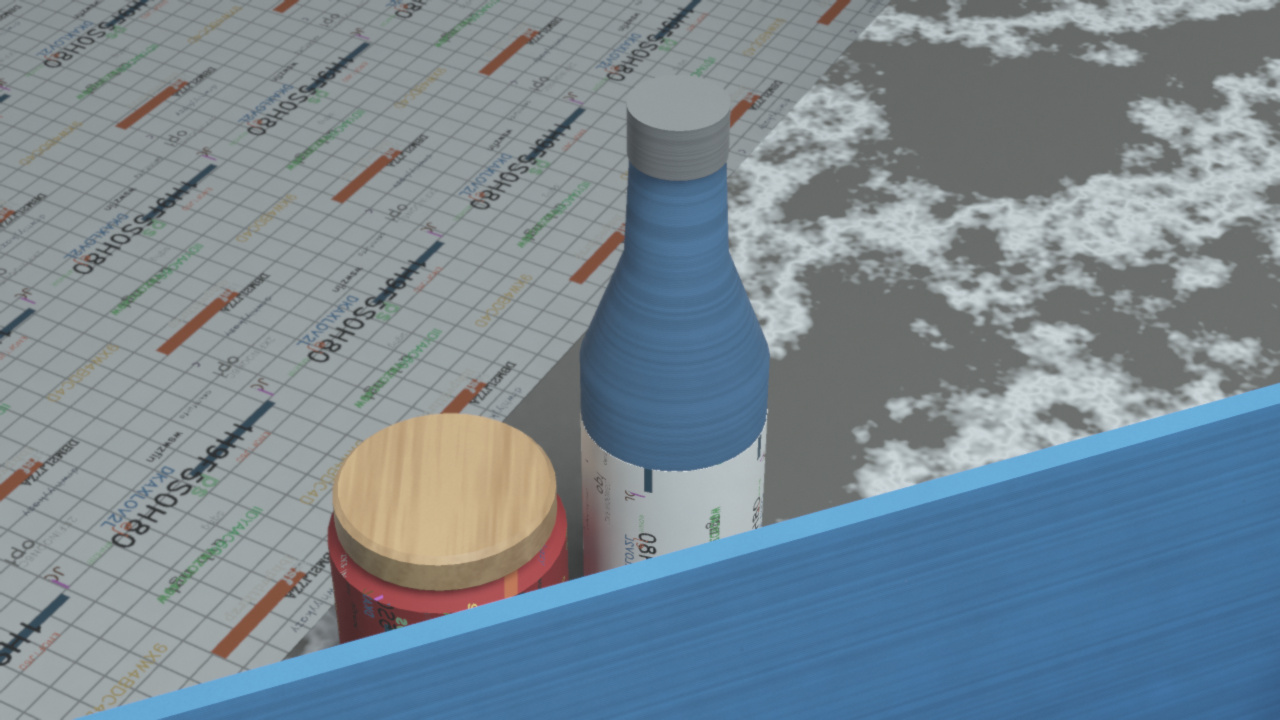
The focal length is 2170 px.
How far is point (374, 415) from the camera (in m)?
2.137
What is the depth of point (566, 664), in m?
0.496
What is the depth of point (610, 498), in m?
0.692
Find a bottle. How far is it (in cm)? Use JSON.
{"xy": [672, 348], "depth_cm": 65.3}
